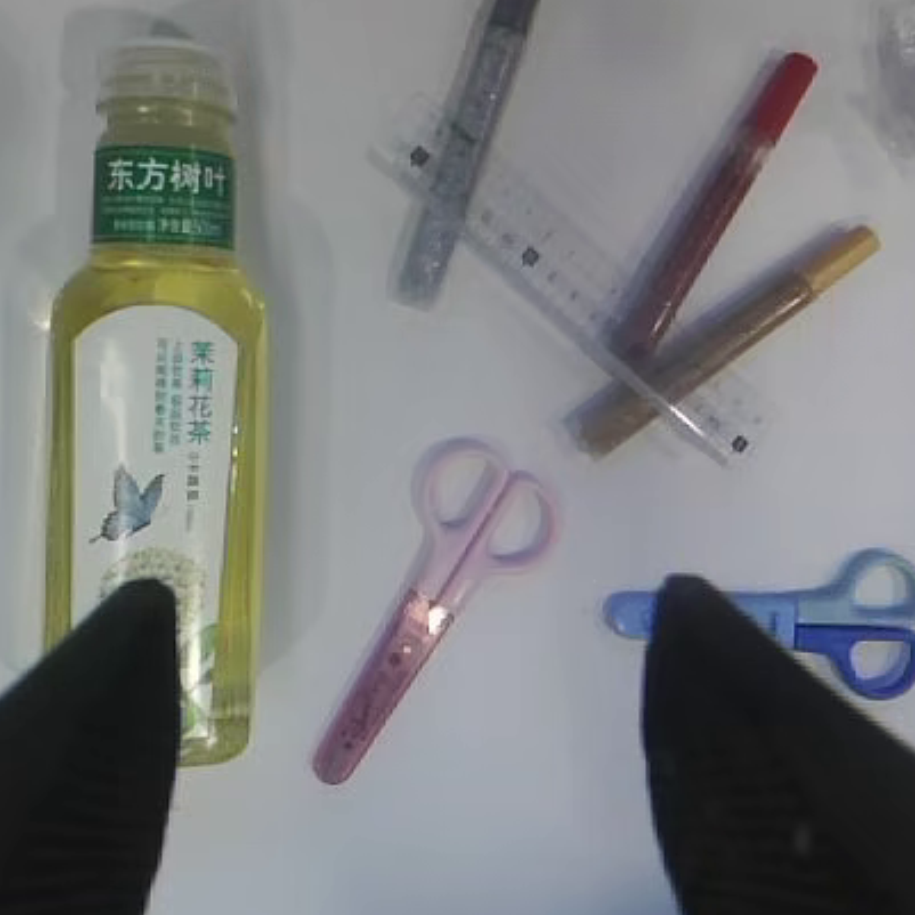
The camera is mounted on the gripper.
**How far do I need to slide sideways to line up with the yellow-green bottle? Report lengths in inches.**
Left by 2.7 inches.

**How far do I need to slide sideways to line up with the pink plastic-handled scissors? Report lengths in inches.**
Right by 0.8 inches.

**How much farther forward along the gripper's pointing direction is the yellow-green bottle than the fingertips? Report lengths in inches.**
6.8 inches.

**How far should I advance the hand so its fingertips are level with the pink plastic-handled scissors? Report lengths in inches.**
9.3 inches.

